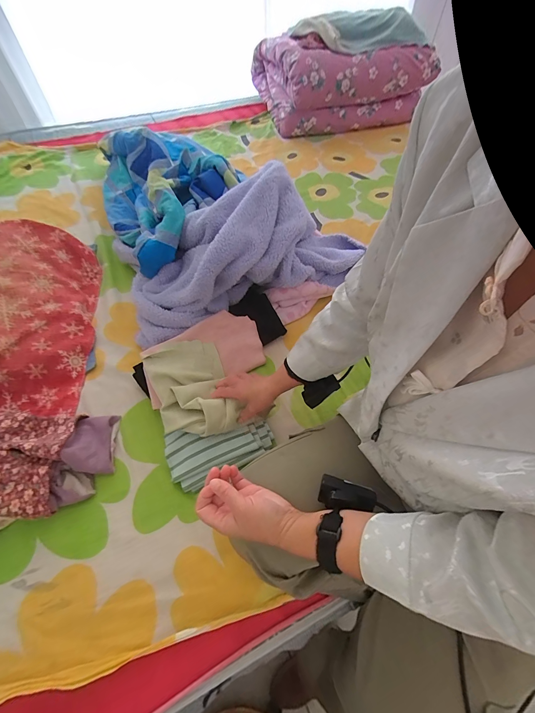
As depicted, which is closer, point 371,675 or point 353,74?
point 371,675

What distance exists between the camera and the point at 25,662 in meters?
0.43

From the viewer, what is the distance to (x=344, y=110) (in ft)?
4.13

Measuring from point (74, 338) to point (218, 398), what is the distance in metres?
0.39

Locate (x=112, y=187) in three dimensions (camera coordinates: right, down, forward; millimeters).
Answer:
(-500, -547, 972)

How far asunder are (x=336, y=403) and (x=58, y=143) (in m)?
1.53

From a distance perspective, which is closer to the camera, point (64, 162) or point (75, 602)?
point (75, 602)

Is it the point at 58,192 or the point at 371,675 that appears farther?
the point at 58,192

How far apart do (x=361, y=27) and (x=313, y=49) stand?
0.25 m

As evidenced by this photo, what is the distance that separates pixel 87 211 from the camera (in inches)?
39.86

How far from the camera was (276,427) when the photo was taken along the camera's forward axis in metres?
0.62

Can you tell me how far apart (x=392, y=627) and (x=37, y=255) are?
1079 mm

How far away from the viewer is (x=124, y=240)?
2.733 feet

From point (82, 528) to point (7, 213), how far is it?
1111mm

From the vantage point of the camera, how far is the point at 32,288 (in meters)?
0.72

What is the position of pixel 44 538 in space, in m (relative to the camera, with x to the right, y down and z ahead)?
(-0.379, 0.308, 0.510)

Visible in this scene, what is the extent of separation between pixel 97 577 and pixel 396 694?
466mm

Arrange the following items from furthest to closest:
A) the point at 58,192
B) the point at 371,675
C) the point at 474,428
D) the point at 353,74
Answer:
1. the point at 353,74
2. the point at 58,192
3. the point at 371,675
4. the point at 474,428

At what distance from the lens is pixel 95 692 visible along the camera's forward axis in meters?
0.43

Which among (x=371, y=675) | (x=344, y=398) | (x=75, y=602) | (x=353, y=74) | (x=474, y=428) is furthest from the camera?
(x=353, y=74)

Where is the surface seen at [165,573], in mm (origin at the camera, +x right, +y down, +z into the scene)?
(-167, 354, 491)

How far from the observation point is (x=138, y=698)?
425 millimetres

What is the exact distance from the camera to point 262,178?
2.268ft
